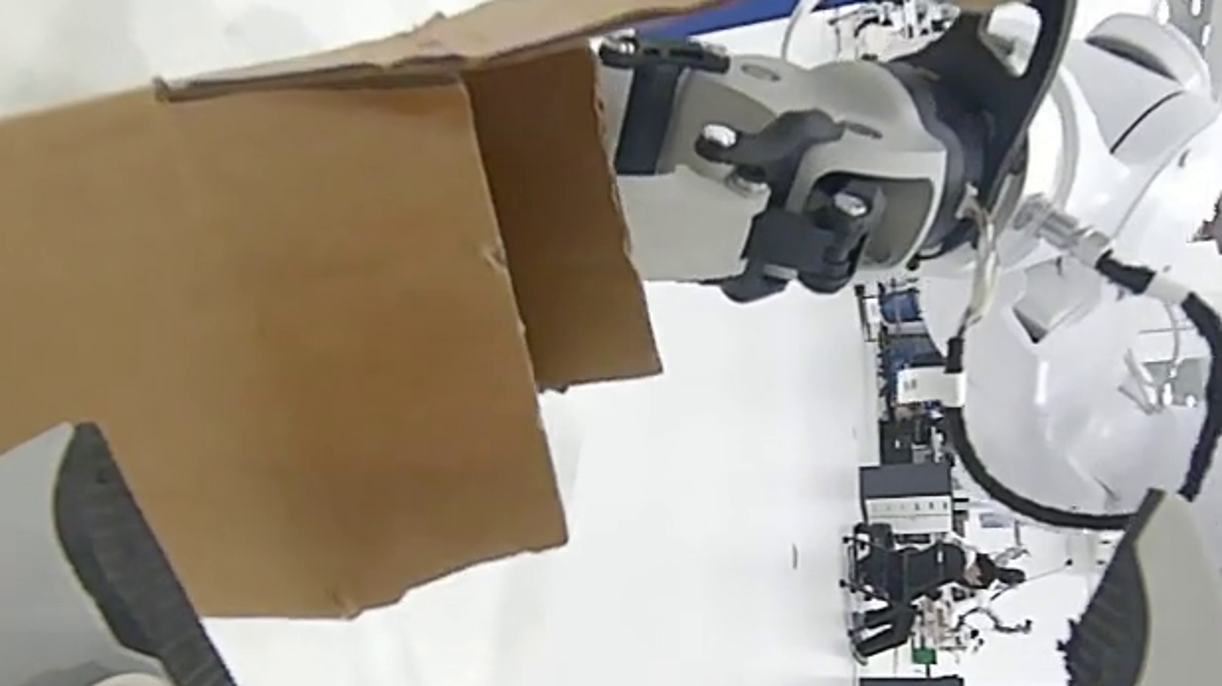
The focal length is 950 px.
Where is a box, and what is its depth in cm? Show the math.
Pixel: (315, 289)
Edge pixels: (377, 42), (517, 552)
Apparent span = √((517 − 377)² + (552 − 42)²) = 529 px
Actual span ≈ 8.4 cm
Depth = focal length × actual span / apparent span = 950 × 8.4 / 529 = 15.1 cm
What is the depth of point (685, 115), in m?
0.255
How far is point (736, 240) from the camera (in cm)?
24.1
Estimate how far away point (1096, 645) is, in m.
0.103
